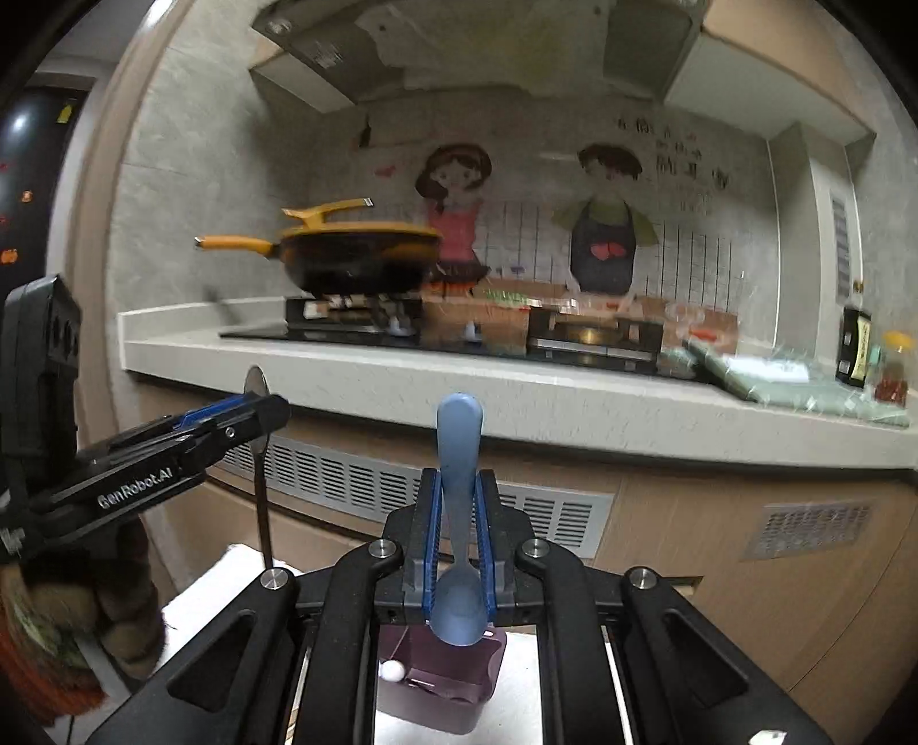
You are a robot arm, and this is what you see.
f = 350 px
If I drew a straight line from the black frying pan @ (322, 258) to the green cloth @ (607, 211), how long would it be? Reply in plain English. About 65.8 centimeters.
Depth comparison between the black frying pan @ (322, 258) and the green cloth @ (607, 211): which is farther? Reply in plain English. The farther one is the green cloth.
